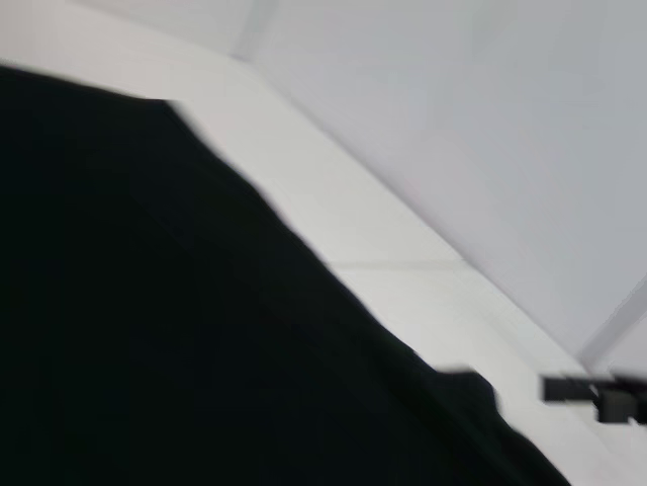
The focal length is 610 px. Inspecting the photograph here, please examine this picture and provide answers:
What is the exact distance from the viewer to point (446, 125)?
894 millimetres

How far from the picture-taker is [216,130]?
28.83 inches

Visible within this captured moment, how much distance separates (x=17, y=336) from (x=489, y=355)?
479 millimetres

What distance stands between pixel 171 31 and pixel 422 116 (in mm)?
401

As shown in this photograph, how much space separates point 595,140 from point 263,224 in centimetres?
45.4

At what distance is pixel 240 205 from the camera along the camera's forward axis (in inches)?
23.51

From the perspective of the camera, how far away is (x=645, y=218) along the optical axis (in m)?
0.750

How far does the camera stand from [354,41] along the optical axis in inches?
38.07

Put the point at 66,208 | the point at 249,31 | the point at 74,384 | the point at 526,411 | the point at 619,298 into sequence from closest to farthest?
the point at 74,384 → the point at 66,208 → the point at 526,411 → the point at 619,298 → the point at 249,31

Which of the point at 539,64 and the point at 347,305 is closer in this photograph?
the point at 347,305

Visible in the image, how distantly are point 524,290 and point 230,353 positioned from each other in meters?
0.550

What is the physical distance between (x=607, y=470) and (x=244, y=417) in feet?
1.342

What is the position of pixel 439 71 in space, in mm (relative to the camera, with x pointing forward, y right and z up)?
(894, 177, 252)

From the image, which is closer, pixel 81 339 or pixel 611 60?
pixel 81 339

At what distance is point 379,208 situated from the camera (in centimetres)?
84.2

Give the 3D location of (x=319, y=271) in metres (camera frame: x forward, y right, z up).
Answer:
(0.579, 0.003, -0.025)

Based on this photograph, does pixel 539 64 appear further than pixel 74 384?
Yes

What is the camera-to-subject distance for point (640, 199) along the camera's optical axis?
75.2 cm

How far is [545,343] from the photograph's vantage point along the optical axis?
2.580 feet

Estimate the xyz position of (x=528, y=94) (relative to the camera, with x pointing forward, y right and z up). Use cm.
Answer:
(82.2, 28.0, 20.0)

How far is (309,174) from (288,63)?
0.335 meters

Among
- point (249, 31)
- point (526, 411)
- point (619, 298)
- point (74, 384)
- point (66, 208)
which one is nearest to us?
point (74, 384)

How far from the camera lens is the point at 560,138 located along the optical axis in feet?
2.631
